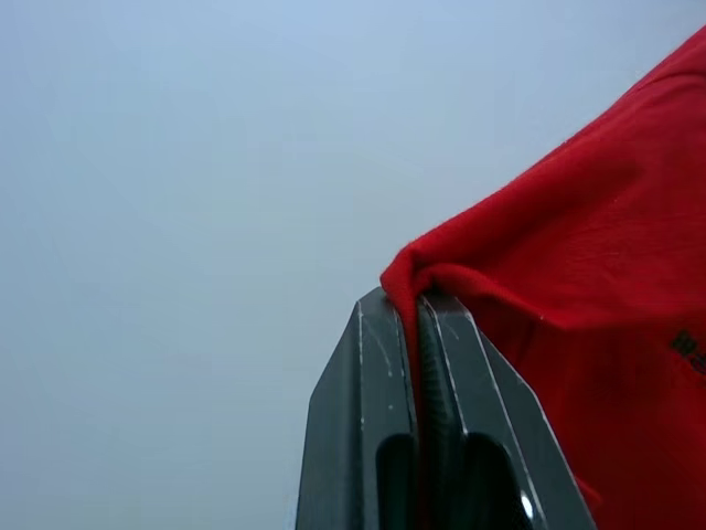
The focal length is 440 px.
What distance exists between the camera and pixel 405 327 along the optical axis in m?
0.08

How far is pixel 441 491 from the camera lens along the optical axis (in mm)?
66

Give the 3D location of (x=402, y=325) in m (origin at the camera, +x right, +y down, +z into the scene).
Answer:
(0.009, 0.011, 0.077)

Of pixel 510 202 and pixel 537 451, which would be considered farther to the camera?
pixel 510 202

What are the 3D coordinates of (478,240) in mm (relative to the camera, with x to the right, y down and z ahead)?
(26, -5, 89)

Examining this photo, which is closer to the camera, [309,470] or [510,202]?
[309,470]

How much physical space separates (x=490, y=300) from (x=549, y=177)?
0.03 metres

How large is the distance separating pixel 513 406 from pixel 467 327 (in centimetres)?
1.6

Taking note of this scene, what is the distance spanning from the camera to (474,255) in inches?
3.51

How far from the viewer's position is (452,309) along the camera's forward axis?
3.16 inches

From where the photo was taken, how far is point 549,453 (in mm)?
60

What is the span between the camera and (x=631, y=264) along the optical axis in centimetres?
10.1

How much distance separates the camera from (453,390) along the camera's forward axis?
65 millimetres

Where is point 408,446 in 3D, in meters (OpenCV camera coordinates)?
(0.008, 0.026, 0.061)

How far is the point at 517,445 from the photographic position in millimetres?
60

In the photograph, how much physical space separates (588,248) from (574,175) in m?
0.02

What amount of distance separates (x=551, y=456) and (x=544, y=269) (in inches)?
1.90

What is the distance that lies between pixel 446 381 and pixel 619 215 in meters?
0.07

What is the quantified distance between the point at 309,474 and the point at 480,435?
0.02 metres

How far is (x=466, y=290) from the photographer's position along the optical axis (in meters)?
0.09
